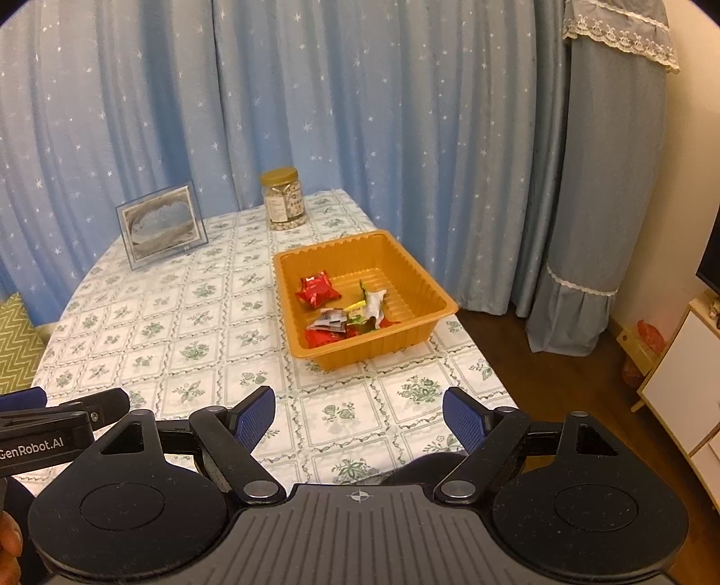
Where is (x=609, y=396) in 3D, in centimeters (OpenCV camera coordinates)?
(114.1, 38.2, 118.7)

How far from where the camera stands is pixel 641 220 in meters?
0.930

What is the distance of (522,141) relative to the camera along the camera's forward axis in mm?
1086

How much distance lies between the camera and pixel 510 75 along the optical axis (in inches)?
37.58

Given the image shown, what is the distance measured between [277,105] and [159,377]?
0.864 metres

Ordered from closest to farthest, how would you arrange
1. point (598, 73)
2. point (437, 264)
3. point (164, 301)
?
point (164, 301) < point (598, 73) < point (437, 264)

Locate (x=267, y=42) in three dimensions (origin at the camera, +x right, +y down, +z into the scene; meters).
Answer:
(-0.276, -0.815, 0.750)

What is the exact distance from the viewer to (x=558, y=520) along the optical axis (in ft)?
0.141

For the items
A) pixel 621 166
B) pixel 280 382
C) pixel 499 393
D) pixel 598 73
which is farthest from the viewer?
pixel 621 166

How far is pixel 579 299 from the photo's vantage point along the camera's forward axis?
120.3cm

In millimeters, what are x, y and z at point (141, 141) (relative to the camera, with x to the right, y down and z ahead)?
(-674, -532, 788)

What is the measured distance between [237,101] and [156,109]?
27.6 centimetres

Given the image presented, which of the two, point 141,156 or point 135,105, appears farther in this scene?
point 141,156

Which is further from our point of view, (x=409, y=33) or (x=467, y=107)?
(x=467, y=107)

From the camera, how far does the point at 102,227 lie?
35.11 inches

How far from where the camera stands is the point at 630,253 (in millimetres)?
1020

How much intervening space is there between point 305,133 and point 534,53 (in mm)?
926

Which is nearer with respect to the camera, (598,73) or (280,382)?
(280,382)

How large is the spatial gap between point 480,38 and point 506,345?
1.337 m

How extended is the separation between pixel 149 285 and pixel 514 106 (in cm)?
135.2

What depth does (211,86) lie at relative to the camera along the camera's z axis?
73.7 centimetres

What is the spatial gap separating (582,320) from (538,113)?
35.11 inches

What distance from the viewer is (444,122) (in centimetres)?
102.0
